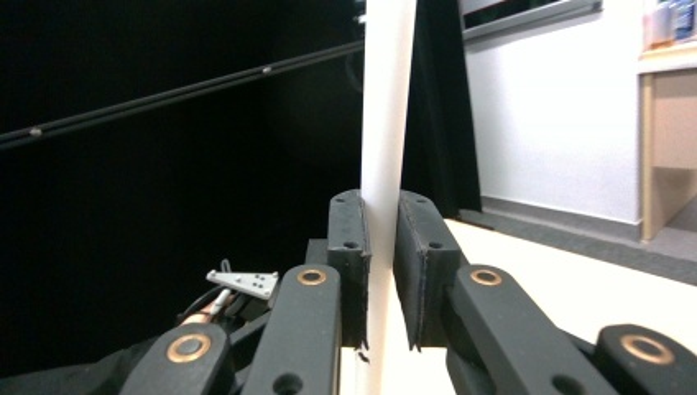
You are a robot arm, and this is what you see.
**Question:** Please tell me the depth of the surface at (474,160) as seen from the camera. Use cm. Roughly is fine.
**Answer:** 162 cm.

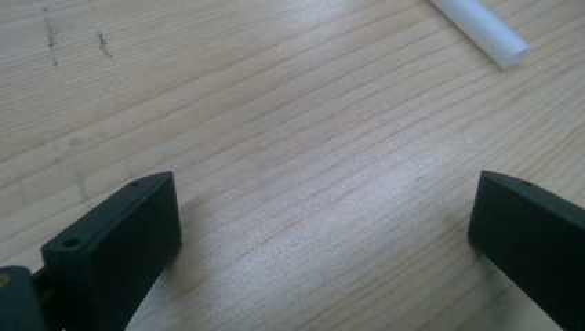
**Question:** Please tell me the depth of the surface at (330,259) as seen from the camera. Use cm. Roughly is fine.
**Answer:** 10 cm.

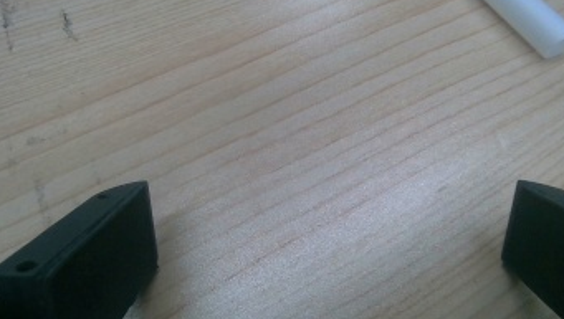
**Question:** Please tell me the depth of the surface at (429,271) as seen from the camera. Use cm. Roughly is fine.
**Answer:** 10 cm.

